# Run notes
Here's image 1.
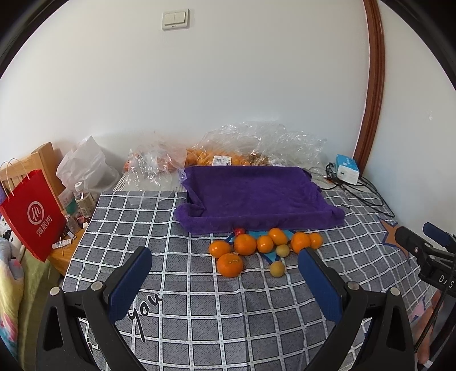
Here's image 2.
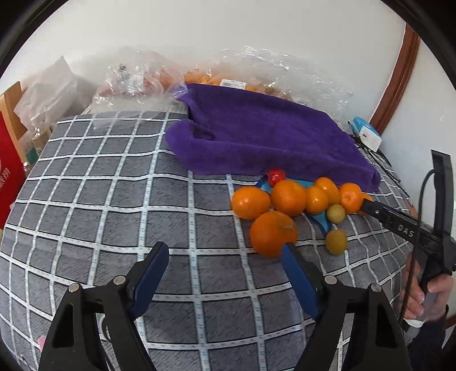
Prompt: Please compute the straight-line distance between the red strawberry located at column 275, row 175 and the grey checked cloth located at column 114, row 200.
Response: 17.2 centimetres

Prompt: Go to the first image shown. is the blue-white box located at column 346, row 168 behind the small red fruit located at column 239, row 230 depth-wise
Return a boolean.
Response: true

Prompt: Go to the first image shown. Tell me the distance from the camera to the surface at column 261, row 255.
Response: 30.2 centimetres

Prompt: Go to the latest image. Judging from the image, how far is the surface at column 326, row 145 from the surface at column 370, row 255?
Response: 22.4 centimetres

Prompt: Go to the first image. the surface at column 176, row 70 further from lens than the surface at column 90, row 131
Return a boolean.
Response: false

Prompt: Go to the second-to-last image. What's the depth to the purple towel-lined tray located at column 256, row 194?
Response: 44.0 centimetres

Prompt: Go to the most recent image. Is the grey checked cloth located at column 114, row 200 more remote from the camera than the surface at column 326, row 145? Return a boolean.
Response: false

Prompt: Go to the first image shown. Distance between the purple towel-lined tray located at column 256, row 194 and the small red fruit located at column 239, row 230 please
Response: 14.5 centimetres

